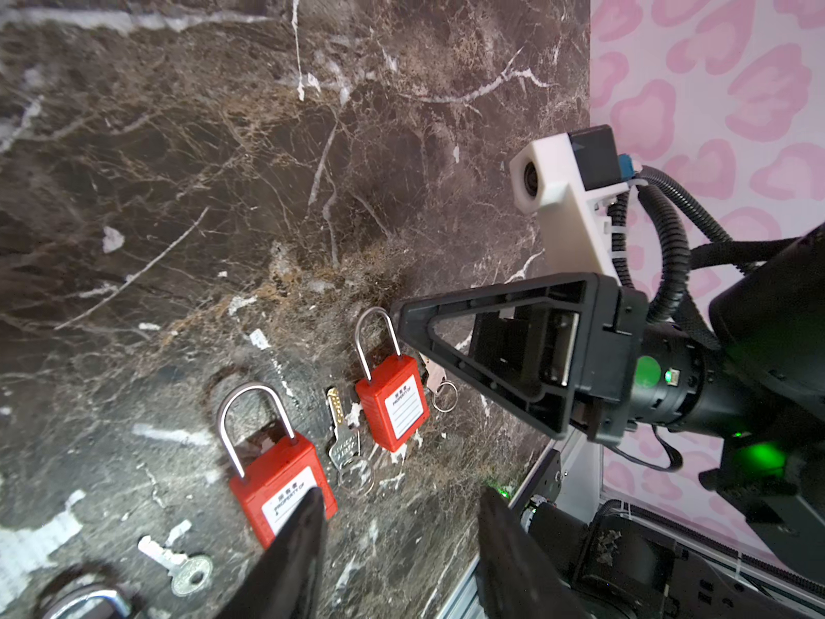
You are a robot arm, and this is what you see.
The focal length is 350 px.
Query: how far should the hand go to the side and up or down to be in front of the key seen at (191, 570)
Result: Slide 3.7 inches left and 3.4 inches down.
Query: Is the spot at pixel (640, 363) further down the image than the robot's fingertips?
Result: No.
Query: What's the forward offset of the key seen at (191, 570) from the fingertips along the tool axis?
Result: 1.3 inches forward.
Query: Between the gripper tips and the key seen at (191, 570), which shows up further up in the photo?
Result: In the photo, the gripper tips appear further up.
